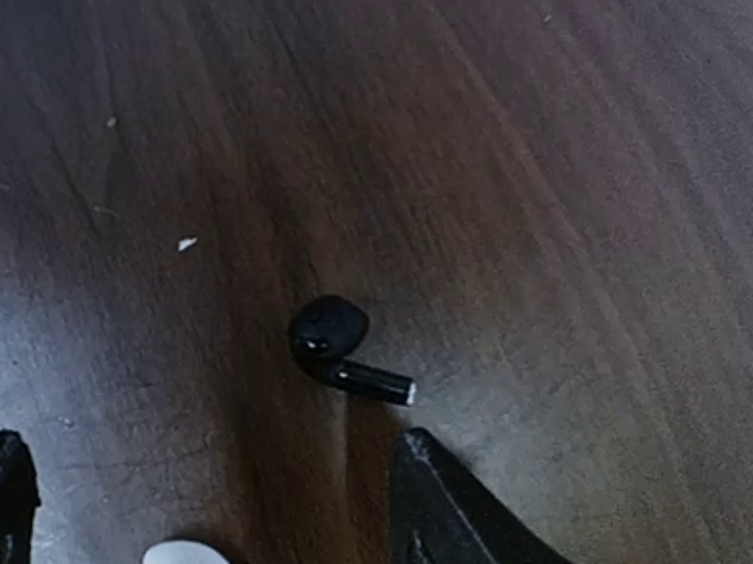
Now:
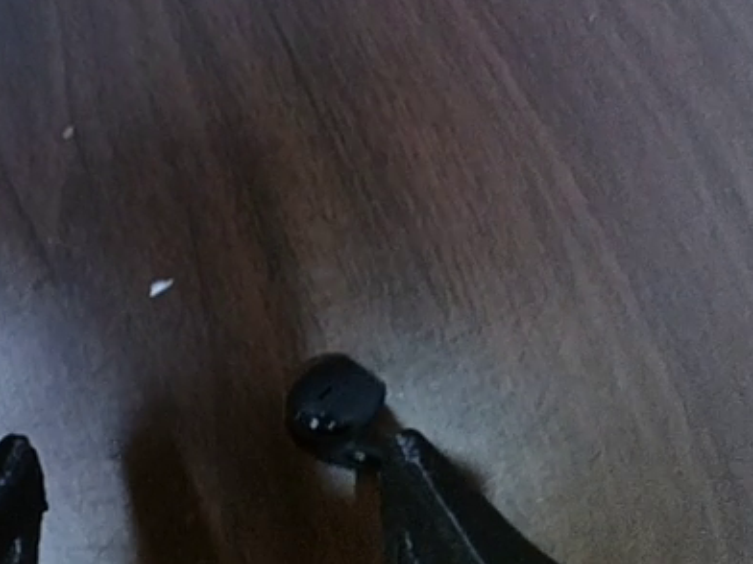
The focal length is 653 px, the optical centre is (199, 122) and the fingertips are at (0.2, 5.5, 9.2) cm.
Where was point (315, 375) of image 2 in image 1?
[312, 309]
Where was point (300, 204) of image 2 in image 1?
[299, 175]
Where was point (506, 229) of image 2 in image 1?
[470, 193]
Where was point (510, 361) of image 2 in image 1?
[476, 301]
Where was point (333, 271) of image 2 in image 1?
[326, 227]
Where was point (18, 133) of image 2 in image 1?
[69, 124]
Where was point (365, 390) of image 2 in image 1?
[352, 321]
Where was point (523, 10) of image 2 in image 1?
[486, 14]
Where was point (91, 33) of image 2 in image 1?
[128, 43]
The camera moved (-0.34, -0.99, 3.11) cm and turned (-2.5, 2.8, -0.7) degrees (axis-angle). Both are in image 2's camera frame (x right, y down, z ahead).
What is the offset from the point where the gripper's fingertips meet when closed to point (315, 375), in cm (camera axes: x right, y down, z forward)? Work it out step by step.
Match in image 1: (312, 309)
Lens distortion: too large to triangulate
Depth ≈ 10.6 cm
Right of the camera ≈ 2.0 cm
Down from the camera ≈ 4.4 cm
Offset = (right, down, depth) − fingertips = (2.0, 4.4, 10.6) − (0.2, 5.5, 9.2) = (1.8, -1.1, 1.4) cm
Between the fingers? no
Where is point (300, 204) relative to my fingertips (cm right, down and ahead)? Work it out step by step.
Match in image 1: (299, 175)
Lens distortion: small
Corrected for the turn = (299, 175) rotated by (2.5, -2.8, 0.7) degrees = (266, 147)
Disparity in y = 147 − 204 = -57 px
Pixels from centre = 147 − 122 = 25 px
Depth = (focal length × move down − pixels from centre × move ahead) / disparity = (653 × (-0.99) − 25 × 3.11) / (-57) = (-646.47 − 77.75) / (-57) = -724.22 / (-57) = 12.7 cm
Right of the camera = (x − centre x) × depth / focal length = (300 − 199) × 12.7 / 653 = 2.0 cm
Down from the camera = (y − centre y) × depth / focal length = (204 − 122) × 12.7 / 653 = 1.6 cm
Offset = (right, down, depth) − fingertips = (2.0, 1.6, 12.7) − (0.2, 5.5, 9.2) = (1.8, -3.9, 3.5) cm
Between the fingers? no
